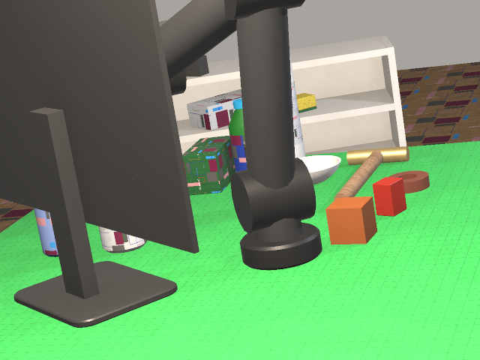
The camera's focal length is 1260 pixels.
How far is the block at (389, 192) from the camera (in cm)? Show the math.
True size ≈ 6.3 cm
Edge pixels: (387, 177), (392, 216)
Size in pixels = √((392 - 387)² + (216 - 177)²) = 39 px
Distance from the camera = focal length × true size / size in pixels = 1260 × 6.3 / 39 = 203.5 cm
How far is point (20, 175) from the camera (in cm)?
190.3
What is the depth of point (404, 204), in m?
1.977
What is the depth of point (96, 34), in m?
1.596
